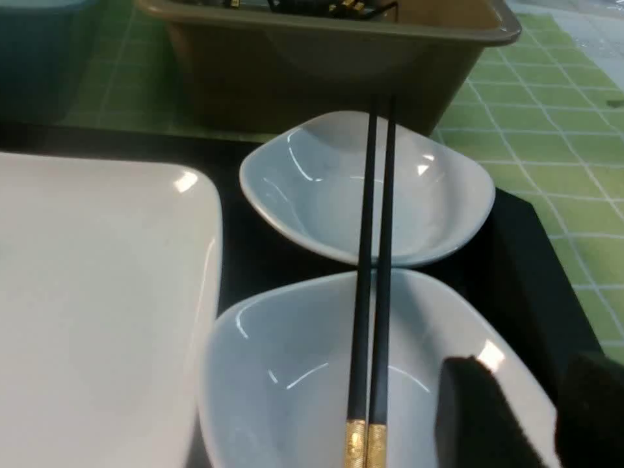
Measure how far the chopsticks at (x=383, y=286) and the surface at (x=407, y=203) are from each other. I need it in m.

approximately 0.093 m

how far is the surface at (x=421, y=225) from the surface at (x=402, y=130) in real life
I need it in m.

approximately 0.070 m

Which has the lower depth value, the surface at (x=86, y=415) or the chopsticks at (x=383, y=286)?

the surface at (x=86, y=415)

Is it the surface at (x=84, y=439) or the surface at (x=421, y=225) that's closer to the camera?

the surface at (x=84, y=439)

Between the surface at (x=529, y=340) and the surface at (x=402, y=130), what's closest to the camera?

the surface at (x=529, y=340)

Depth of the surface at (x=145, y=223) from the viewer in m?

approximately 0.313 m

In this photo, does the surface at (x=407, y=203) lie less than 0.8 m from the point the shot was taken from? (Y/N)

Y

